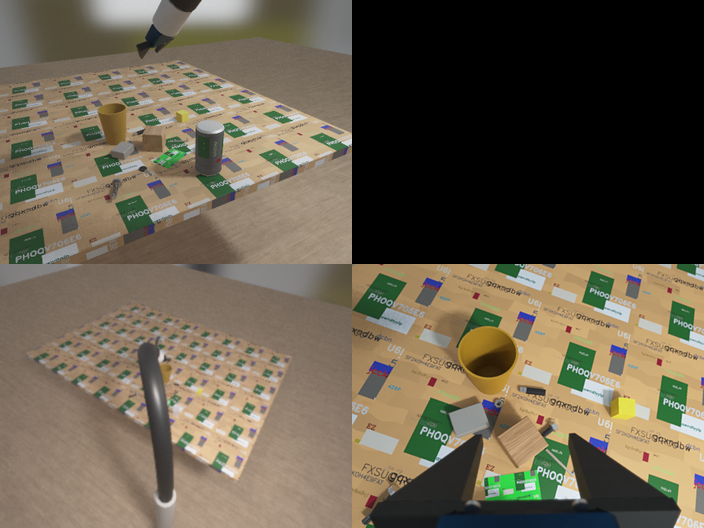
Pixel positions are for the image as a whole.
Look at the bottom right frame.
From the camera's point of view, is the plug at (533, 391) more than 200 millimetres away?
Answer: Yes
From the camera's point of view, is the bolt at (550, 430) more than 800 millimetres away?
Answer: No
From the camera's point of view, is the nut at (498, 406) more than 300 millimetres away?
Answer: Yes
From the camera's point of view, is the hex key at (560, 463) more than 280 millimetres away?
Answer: Yes
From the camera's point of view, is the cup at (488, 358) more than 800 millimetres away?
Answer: No
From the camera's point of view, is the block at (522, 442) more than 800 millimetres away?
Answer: No
